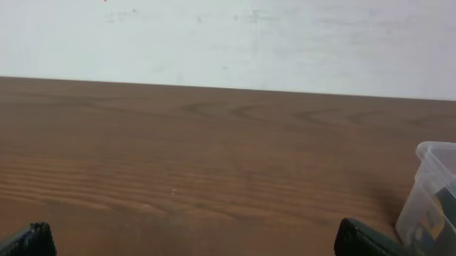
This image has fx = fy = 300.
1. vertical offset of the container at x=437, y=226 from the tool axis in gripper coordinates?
109 mm down
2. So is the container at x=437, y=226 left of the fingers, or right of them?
right
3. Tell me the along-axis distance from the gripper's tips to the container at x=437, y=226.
approx. 116 mm
